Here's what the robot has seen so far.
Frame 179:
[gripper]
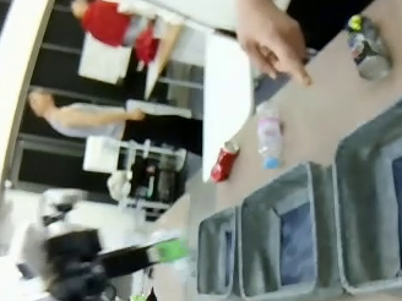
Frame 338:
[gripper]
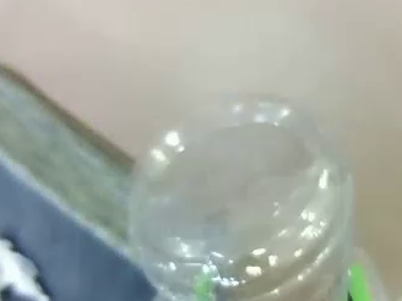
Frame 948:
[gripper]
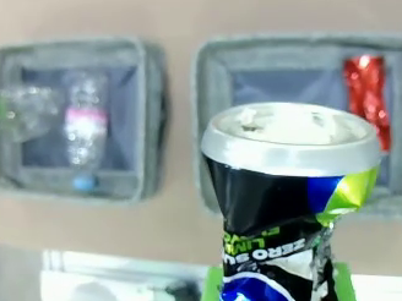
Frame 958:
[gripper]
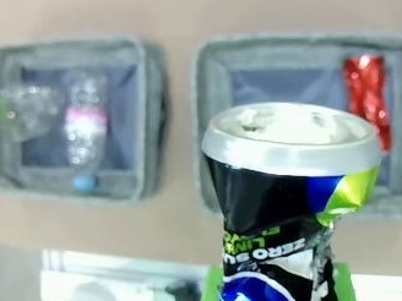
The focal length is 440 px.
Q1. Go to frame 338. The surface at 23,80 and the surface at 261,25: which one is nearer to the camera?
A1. the surface at 261,25

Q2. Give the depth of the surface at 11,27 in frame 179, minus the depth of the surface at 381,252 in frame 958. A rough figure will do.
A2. 590 centimeters

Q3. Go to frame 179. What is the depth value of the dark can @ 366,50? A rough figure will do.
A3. 66 centimeters

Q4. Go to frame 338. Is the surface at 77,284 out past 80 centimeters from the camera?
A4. no

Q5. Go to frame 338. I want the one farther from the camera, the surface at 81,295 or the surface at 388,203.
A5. the surface at 81,295

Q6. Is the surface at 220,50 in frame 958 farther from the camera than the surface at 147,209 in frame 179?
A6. no

